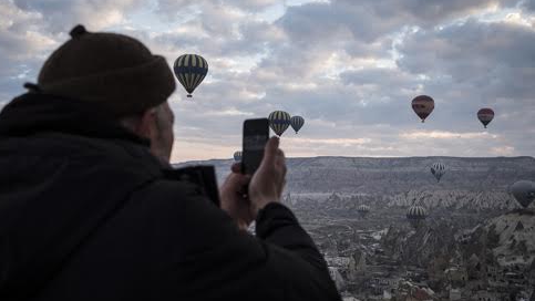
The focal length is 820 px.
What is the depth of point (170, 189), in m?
1.323
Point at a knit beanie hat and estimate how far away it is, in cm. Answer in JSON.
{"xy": [106, 72], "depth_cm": 148.8}
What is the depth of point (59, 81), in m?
1.482
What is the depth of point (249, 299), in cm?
130.1
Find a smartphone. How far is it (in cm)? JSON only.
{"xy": [254, 144], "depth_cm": 179.9}
